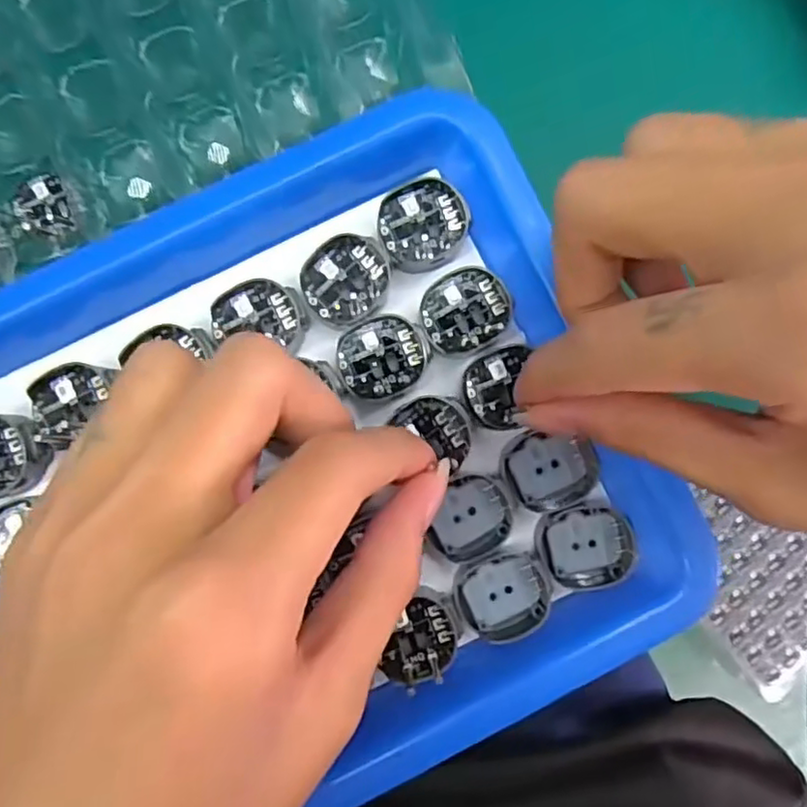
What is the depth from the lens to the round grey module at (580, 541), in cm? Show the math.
Edge pixels: (538, 546), (634, 546)
Real size parallel to the image plane ≈ 3.0 cm
Apparent size = 634 - 538 = 96 px
Focal length ≈ 650 px
Distance = focal length * real size / apparent size = 650 * 3.0 / 96 = 20.3 cm
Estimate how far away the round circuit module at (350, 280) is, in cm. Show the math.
Edge pixels: (345, 234), (345, 326)
Real size parallel to the image plane ≈ 2.9 cm
Apparent size = 326 - 234 = 92 px
Distance = focal length * real size / apparent size = 650 * 2.9 / 92 = 20.5 cm
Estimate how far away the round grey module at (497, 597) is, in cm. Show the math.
Edge pixels: (456, 597), (550, 597)
Real size parallel to the image plane ≈ 2.9 cm
Apparent size = 550 - 456 = 94 px
Distance = focal length * real size / apparent size = 650 * 2.9 / 94 = 20.1 cm
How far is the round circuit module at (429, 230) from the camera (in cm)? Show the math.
Edge pixels: (424, 176), (424, 271)
Real size parallel to the image plane ≈ 3.0 cm
Apparent size = 271 - 176 = 95 px
Distance = focal length * real size / apparent size = 650 * 3.0 / 95 = 20.5 cm
